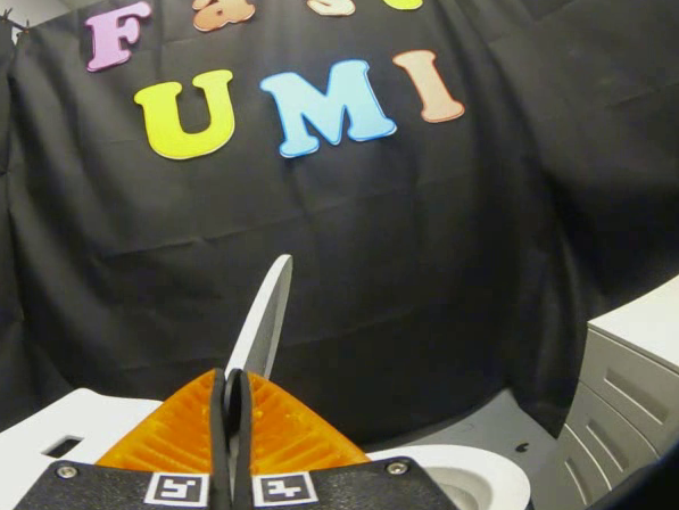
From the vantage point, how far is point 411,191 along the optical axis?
1.079 meters

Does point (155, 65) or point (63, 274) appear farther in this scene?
point (155, 65)

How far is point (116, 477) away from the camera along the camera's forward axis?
63 mm

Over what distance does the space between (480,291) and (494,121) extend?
2.026 feet

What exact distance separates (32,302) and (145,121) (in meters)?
0.688

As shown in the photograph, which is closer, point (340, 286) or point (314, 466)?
point (314, 466)

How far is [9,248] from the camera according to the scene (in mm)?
697

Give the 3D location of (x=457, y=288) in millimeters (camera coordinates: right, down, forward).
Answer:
(374, 124, 1126)

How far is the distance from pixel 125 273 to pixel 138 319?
15.1cm

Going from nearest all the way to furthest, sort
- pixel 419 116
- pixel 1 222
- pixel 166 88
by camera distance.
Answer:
pixel 1 222
pixel 166 88
pixel 419 116

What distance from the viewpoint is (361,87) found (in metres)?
1.038

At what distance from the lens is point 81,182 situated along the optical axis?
834 mm

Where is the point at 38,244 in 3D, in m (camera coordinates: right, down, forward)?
(-0.786, -0.013, 0.753)

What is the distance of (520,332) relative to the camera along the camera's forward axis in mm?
1177

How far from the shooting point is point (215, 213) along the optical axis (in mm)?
953

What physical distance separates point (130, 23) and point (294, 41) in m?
0.603

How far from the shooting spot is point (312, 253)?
1015 millimetres
